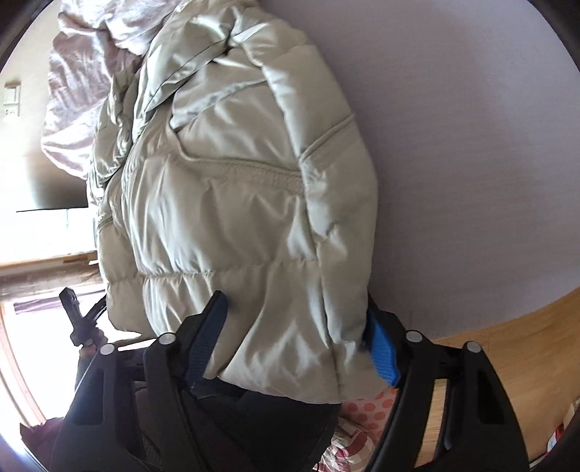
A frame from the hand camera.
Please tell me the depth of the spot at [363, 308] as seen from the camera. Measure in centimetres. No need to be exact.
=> That's 9 centimetres.
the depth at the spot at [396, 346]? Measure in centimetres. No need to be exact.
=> It's 7 centimetres away.
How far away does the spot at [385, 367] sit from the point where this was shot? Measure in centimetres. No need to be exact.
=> 7 centimetres, roughly.
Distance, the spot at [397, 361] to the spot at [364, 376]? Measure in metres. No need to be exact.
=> roughly 0.04 metres
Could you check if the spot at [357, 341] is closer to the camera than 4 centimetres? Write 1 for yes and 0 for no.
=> 0
